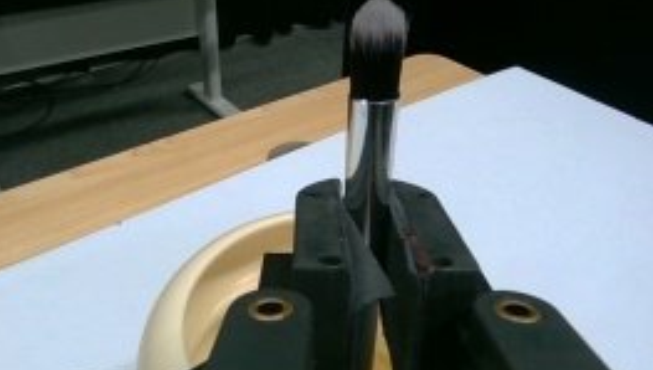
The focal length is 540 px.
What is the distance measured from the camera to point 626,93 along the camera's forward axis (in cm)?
108.8

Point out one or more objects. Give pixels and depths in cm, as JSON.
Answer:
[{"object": "holder", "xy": [192, 301], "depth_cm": 14.4}]

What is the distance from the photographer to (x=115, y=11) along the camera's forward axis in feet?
4.966

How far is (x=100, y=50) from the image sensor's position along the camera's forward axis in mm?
1544

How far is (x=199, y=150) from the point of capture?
1.345 ft

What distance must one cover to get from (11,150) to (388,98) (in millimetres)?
1747

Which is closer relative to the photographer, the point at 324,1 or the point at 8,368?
the point at 8,368

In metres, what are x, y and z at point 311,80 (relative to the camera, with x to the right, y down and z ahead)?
(-0.060, -0.398, 2.078)

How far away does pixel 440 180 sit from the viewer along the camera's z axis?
0.364 metres

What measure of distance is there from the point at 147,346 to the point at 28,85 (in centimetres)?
205.5

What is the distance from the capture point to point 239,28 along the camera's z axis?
2235mm

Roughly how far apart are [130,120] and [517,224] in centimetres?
161.6

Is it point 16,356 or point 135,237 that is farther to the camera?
point 135,237

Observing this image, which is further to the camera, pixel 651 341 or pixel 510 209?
pixel 510 209

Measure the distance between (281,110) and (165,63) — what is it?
5.862 feet

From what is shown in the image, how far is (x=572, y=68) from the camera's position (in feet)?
3.841

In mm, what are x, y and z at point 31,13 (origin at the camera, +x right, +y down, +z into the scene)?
(-774, -448, 1390)

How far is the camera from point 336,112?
18.49 inches
